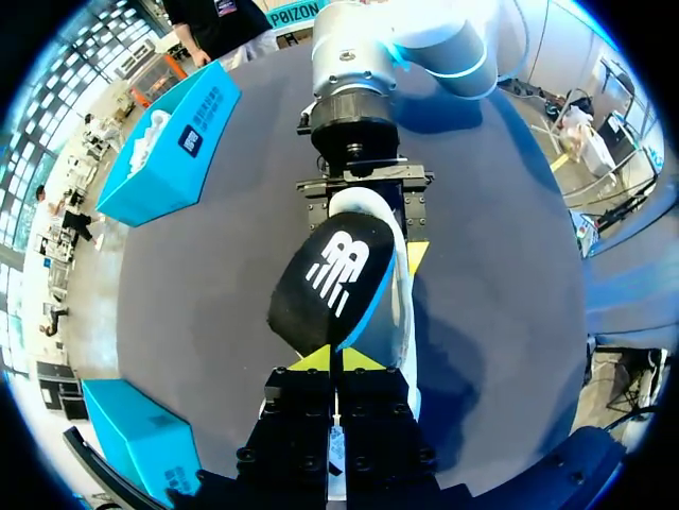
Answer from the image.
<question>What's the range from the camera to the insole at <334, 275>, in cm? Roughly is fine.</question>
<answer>The camera is 12 cm from the insole at <334, 275>.</answer>
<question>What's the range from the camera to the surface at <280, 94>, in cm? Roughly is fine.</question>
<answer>The camera is 40 cm from the surface at <280, 94>.</answer>
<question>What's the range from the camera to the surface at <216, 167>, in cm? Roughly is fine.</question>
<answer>The camera is 37 cm from the surface at <216, 167>.</answer>
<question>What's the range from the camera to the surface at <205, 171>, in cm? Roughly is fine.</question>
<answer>The camera is 37 cm from the surface at <205, 171>.</answer>
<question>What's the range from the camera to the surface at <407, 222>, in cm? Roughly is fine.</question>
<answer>The camera is 19 cm from the surface at <407, 222>.</answer>
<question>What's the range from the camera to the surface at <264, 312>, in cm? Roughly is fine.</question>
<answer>The camera is 27 cm from the surface at <264, 312>.</answer>
